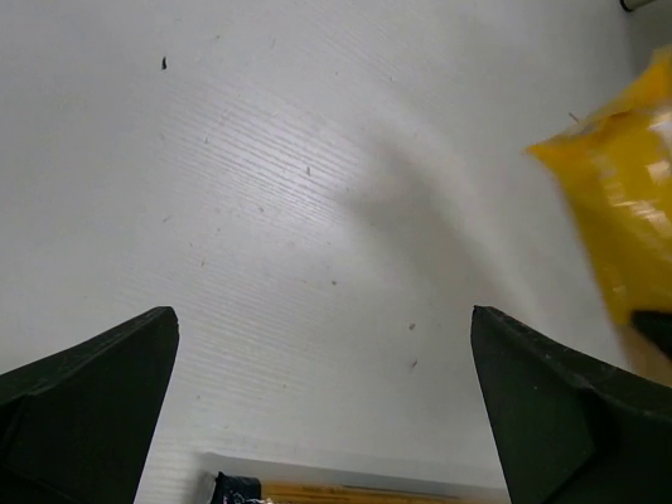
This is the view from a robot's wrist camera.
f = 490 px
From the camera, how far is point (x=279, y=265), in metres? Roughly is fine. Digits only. 0.30
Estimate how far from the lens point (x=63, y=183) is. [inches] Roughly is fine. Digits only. 10
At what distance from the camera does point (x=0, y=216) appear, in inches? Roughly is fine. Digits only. 9
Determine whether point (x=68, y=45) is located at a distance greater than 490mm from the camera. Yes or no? No.
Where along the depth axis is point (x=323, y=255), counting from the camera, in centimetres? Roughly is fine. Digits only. 32
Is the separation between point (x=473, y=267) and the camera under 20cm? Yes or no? No.
